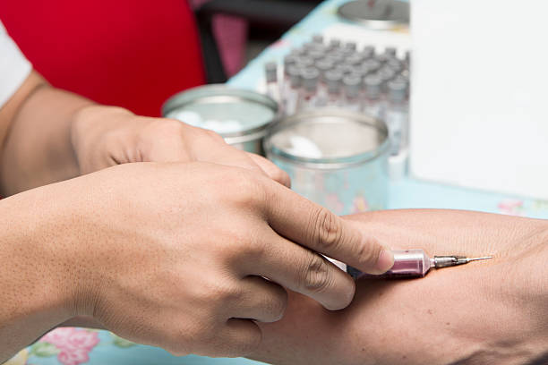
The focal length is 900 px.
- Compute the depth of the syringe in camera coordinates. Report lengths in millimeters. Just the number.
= 488
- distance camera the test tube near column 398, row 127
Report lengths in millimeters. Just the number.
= 636
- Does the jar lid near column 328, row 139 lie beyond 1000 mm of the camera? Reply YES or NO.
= NO
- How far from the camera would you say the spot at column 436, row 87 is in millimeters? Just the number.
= 593
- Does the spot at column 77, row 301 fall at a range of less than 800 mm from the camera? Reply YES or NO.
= YES
